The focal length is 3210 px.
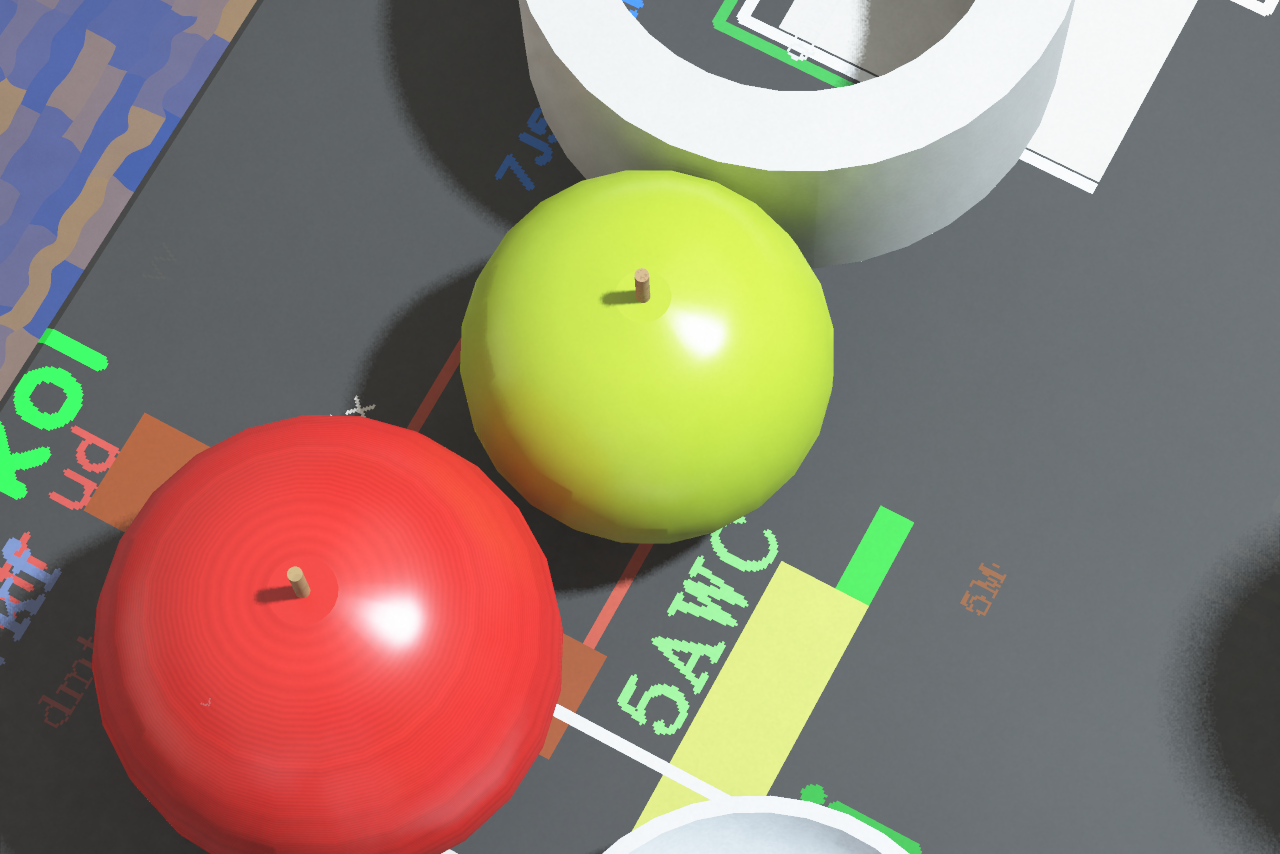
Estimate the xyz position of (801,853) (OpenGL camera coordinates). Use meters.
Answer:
(0.029, -0.076, -0.572)

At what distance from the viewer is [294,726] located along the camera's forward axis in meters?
0.52

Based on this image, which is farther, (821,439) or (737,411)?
(821,439)

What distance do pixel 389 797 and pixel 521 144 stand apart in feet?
0.51

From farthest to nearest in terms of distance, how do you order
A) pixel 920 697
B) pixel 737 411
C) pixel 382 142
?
1. pixel 382 142
2. pixel 920 697
3. pixel 737 411

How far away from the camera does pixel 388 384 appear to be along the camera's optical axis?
24.26 inches

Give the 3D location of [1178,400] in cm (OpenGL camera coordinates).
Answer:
(10.3, 0.5, -61.1)

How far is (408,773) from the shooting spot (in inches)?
20.81

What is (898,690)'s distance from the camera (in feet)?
1.95

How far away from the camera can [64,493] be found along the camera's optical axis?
61.1 cm

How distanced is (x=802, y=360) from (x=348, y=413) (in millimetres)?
99

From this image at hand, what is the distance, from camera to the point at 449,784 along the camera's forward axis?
0.53 metres

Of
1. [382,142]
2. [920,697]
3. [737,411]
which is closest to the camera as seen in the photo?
[737,411]

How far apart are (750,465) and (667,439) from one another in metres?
0.02

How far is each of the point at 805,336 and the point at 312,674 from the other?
0.11 m

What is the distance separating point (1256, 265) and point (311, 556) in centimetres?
20.3

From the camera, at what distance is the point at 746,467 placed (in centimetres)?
56.2

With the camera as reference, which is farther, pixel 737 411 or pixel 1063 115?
pixel 1063 115

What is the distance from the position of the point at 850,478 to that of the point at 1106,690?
0.06 m

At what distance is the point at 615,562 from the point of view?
0.60 meters

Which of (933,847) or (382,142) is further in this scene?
(382,142)

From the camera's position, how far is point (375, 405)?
615mm

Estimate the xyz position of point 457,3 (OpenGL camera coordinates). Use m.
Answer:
(-0.037, 0.085, -0.641)
